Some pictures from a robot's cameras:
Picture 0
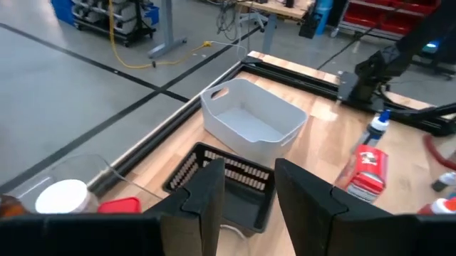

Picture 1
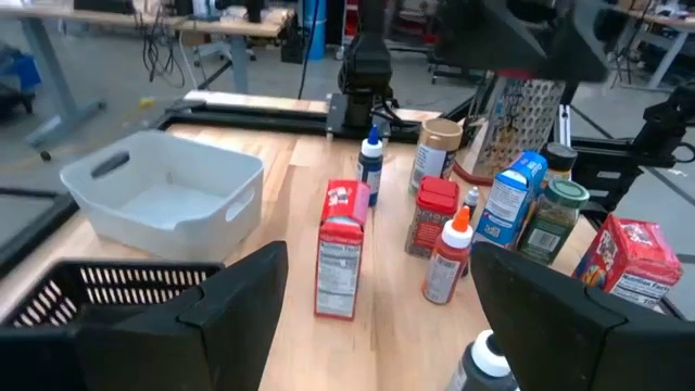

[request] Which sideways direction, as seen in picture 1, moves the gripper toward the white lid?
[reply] Right.
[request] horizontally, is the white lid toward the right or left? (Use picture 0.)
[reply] Left.
